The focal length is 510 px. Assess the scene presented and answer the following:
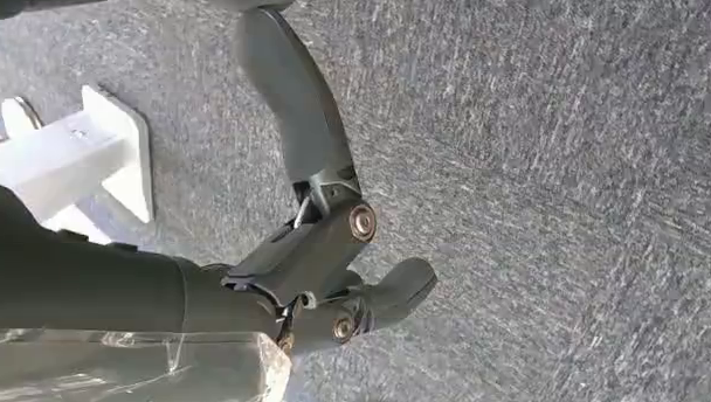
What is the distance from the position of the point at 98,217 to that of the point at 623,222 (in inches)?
63.43

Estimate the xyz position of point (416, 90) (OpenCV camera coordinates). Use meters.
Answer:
(0.084, -0.154, 0.712)

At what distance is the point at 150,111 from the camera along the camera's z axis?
4.039 feet

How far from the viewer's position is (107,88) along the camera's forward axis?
133.0 centimetres

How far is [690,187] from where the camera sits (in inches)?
21.36

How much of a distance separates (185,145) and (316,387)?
25.18 inches

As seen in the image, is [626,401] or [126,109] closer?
[626,401]

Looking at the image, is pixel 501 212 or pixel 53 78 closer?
pixel 501 212

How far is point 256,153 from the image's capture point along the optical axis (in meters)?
1.02

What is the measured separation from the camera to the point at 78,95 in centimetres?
144.8

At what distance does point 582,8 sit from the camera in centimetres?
54.8

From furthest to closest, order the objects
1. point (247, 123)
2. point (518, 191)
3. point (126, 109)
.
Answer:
point (126, 109) → point (247, 123) → point (518, 191)

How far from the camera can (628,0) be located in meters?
0.52

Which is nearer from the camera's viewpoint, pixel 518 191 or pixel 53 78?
pixel 518 191

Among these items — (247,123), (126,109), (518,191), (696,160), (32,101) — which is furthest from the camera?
(32,101)

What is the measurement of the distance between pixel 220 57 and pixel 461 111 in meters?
0.54

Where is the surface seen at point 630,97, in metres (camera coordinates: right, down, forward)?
(0.291, -0.110, 0.548)

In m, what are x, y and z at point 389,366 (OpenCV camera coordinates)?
(0.064, 0.313, 0.953)

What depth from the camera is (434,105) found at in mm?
703

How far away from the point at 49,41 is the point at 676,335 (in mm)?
1657

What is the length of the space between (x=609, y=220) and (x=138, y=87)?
108.3cm

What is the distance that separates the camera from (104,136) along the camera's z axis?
1291 millimetres

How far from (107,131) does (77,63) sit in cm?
24.9
